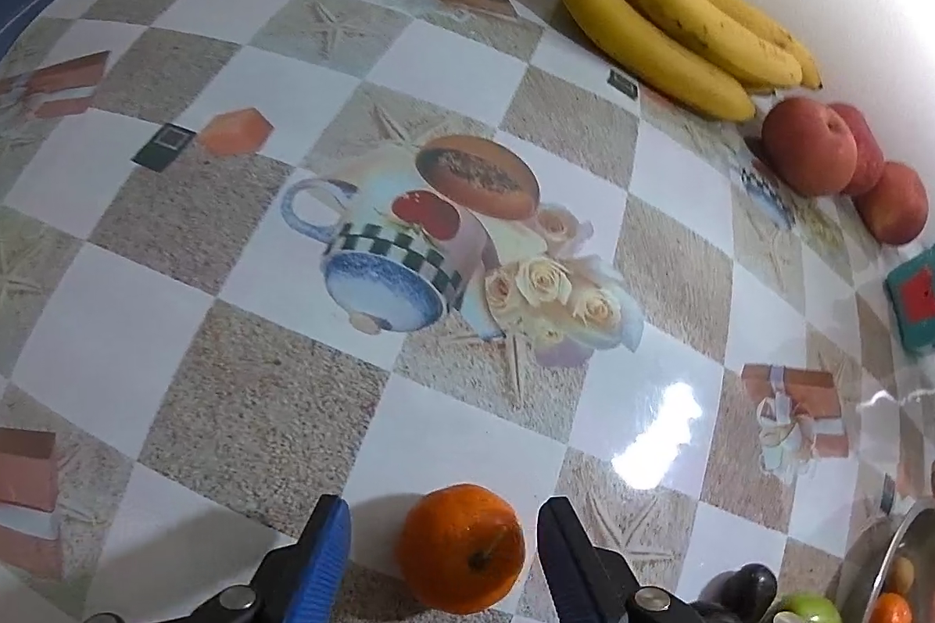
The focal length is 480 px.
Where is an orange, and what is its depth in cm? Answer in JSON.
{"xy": [463, 547], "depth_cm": 12.1}
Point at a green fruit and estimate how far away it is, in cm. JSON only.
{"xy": [806, 603], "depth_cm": 14.2}
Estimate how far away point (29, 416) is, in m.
0.123
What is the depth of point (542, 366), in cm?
17.0
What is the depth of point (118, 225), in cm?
14.8
